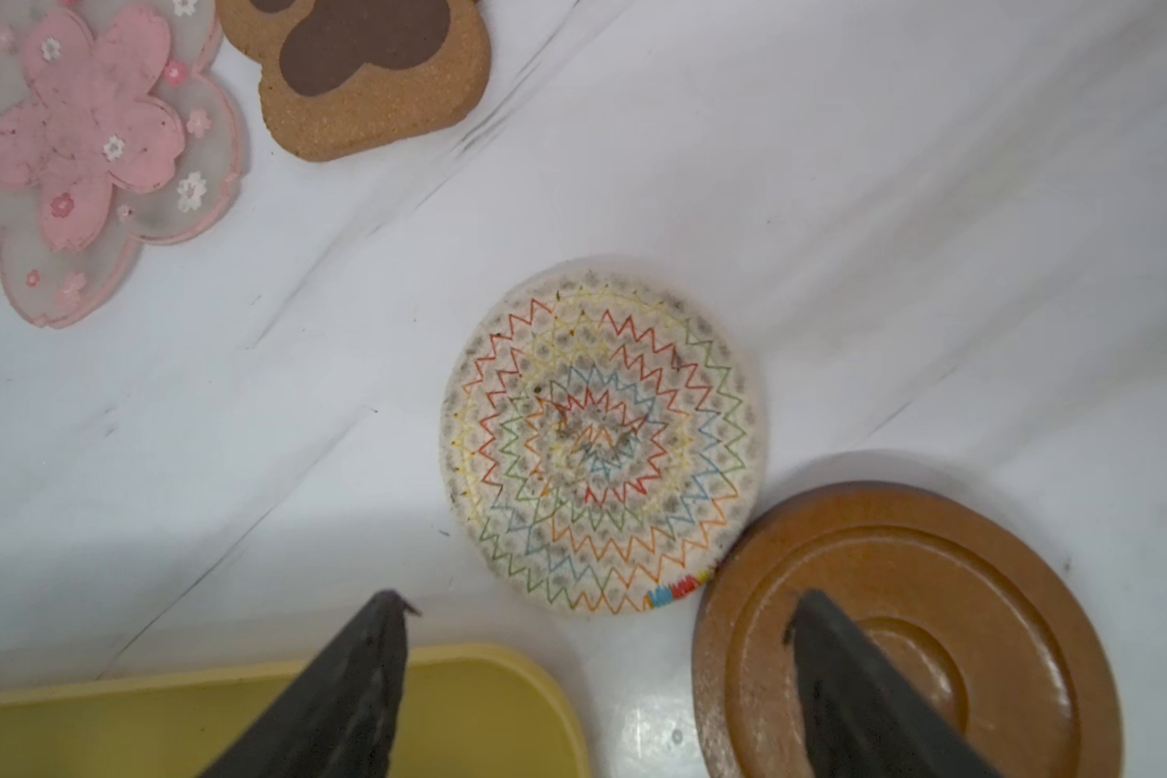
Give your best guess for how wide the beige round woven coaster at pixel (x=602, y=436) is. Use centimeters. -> 10.3 cm.
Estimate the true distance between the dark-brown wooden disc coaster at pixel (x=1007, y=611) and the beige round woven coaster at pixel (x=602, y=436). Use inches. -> 4.7 in.
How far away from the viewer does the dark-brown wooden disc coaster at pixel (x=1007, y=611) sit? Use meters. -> 0.144 m.
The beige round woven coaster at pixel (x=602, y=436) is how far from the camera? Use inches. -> 6.7 in.
